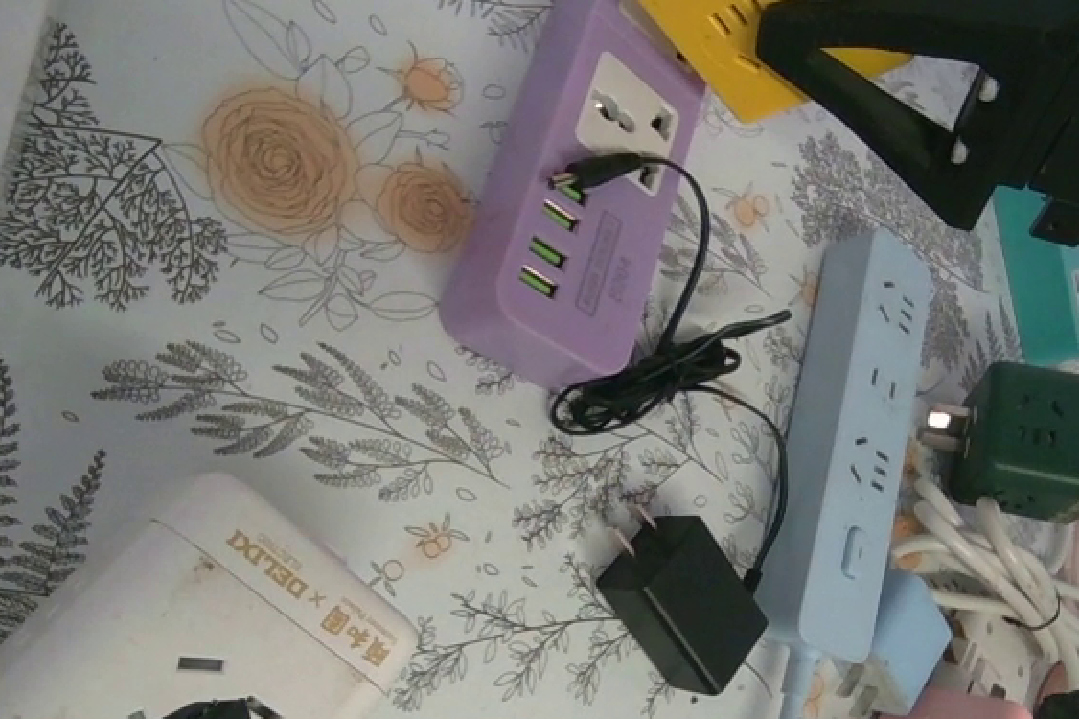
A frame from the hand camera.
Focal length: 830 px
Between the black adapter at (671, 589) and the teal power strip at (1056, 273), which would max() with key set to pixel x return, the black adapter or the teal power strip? the teal power strip
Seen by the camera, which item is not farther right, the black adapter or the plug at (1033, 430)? the black adapter
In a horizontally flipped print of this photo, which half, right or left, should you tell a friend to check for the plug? left
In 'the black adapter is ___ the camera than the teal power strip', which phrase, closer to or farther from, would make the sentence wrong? farther from
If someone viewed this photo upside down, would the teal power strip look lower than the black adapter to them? yes
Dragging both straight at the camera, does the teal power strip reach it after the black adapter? yes
